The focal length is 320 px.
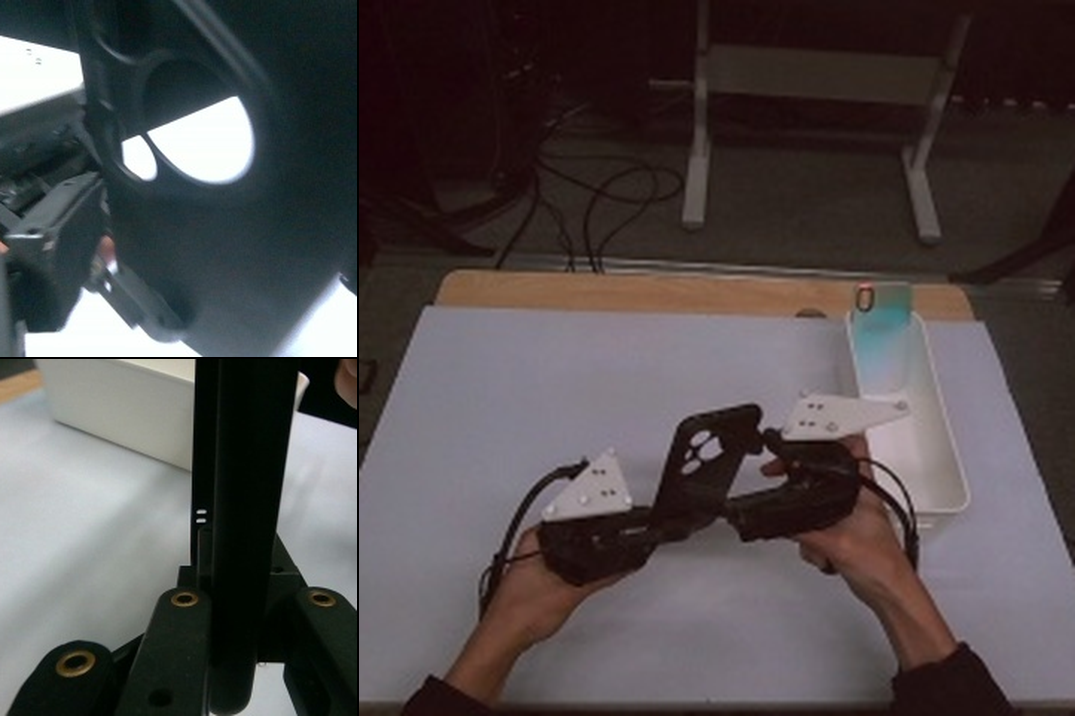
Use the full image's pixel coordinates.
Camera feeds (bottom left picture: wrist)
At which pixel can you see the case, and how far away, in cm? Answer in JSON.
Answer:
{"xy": [246, 469], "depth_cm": 5.9}

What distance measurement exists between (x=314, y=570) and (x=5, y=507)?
266 millimetres

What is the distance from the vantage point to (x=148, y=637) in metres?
0.063

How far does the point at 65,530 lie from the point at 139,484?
0.086 m

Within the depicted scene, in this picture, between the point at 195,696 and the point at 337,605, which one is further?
the point at 337,605

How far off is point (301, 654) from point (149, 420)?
0.291 m

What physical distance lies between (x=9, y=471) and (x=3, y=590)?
0.143 meters

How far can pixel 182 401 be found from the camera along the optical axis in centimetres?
28.6

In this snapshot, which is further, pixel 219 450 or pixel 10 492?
pixel 10 492

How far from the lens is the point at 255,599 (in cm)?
7.2

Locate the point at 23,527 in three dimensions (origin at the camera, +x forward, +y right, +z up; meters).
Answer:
(0.271, -0.125, 0.008)

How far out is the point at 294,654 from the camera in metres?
0.075

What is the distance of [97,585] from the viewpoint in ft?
0.772

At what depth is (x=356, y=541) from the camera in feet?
0.930

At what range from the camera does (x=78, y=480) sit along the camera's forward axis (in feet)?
1.048

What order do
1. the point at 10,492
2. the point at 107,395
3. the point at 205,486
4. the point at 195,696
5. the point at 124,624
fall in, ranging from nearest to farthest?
1. the point at 195,696
2. the point at 205,486
3. the point at 124,624
4. the point at 10,492
5. the point at 107,395

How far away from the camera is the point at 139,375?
0.957 ft

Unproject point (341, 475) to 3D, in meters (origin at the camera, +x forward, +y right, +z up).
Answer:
(0.357, 0.187, 0.071)
